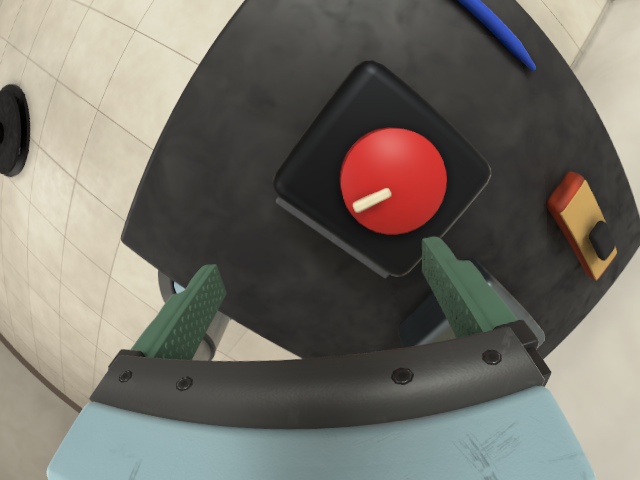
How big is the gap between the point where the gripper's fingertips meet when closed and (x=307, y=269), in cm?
14.1

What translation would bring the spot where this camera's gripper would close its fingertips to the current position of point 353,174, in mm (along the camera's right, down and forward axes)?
(21, -54, 15)

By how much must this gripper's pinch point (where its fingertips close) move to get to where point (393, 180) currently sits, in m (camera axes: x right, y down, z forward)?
(0.044, -0.050, 0.010)

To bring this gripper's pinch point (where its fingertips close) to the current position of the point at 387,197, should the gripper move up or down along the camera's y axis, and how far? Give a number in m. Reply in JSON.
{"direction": "up", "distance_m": 0.040}

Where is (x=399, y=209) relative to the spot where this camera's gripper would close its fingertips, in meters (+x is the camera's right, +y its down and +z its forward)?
(0.049, -0.033, 0.018)

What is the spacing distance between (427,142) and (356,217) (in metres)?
0.065

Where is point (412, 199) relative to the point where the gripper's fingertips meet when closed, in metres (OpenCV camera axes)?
(0.056, -0.039, 0.014)

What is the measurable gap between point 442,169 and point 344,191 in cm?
6.3

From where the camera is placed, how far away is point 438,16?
18.8 centimetres

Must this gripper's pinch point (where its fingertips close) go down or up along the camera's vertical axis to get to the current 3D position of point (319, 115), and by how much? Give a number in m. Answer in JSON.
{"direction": "up", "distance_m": 0.097}

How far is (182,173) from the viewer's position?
10.06 inches

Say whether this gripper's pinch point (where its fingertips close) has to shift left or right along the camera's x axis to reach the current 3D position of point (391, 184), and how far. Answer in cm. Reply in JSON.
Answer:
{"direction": "right", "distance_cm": 4.2}

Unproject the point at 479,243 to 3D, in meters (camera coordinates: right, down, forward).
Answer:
(0.167, 0.004, 0.273)

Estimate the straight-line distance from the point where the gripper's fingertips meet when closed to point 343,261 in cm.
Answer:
13.7

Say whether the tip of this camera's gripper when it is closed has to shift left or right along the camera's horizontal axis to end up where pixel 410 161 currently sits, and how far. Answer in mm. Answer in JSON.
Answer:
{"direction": "right", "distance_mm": 53}

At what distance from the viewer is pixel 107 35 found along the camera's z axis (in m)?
0.919

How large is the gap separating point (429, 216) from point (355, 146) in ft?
0.215

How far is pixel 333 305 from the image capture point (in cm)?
30.8

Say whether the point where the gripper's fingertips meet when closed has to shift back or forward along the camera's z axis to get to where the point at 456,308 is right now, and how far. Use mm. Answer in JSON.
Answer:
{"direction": "back", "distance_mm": 54}

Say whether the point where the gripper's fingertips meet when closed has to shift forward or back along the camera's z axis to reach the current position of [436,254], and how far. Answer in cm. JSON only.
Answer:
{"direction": "back", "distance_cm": 2.7}
